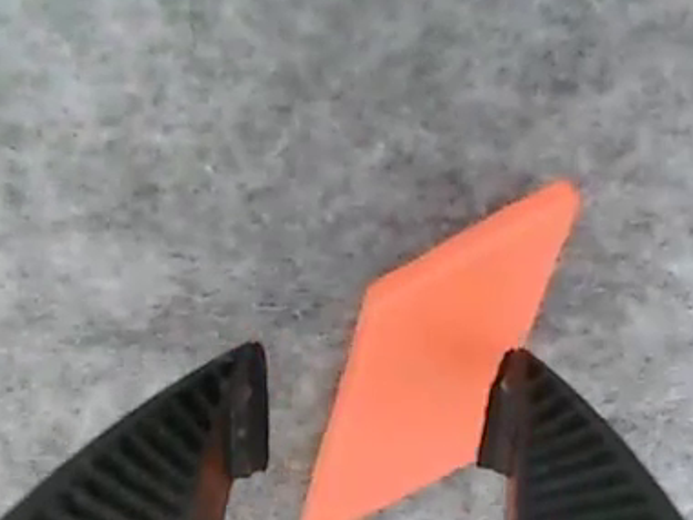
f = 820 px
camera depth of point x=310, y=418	0.148m
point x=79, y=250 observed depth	0.135m
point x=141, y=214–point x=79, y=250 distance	0.012m
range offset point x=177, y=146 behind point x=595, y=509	0.034m
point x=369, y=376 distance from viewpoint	0.138m
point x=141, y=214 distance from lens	0.133m
